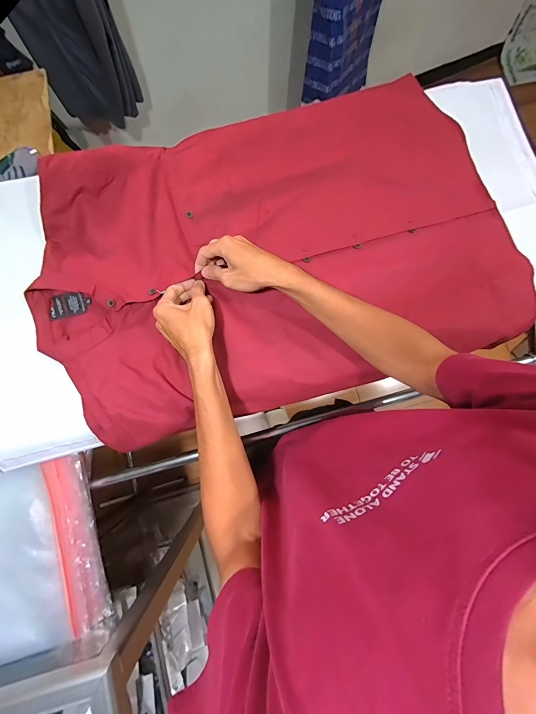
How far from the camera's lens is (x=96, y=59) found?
2.800 feet

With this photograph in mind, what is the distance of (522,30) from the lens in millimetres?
1545

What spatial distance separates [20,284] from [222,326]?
0.353m

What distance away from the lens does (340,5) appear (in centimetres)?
97.0

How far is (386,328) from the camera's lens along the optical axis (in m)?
0.406

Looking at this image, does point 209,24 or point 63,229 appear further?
point 209,24

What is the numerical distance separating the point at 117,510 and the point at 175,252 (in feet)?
3.641

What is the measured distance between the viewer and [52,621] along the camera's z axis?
497 mm

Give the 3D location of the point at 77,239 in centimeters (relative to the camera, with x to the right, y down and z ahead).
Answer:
(-31.2, -19.3, 47.3)

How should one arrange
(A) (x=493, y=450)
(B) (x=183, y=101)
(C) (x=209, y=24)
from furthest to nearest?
(B) (x=183, y=101) → (C) (x=209, y=24) → (A) (x=493, y=450)

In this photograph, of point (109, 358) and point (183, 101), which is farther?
point (183, 101)

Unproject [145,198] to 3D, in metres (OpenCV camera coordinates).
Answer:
(-0.211, -0.273, 0.495)

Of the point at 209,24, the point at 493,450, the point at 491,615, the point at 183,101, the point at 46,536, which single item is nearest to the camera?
the point at 491,615

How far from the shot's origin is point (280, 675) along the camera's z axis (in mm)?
180

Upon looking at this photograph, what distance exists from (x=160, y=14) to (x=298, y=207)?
4.054 feet

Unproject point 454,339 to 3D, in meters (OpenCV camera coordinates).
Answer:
(0.296, -0.030, 0.487)

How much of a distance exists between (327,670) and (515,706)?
83 mm

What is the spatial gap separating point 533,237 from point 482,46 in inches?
77.58

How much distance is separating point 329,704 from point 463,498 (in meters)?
0.133

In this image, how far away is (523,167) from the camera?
1.634 ft

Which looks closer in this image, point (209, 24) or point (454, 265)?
point (454, 265)

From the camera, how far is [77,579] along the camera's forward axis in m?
0.496

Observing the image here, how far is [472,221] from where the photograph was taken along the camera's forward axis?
19.39 inches
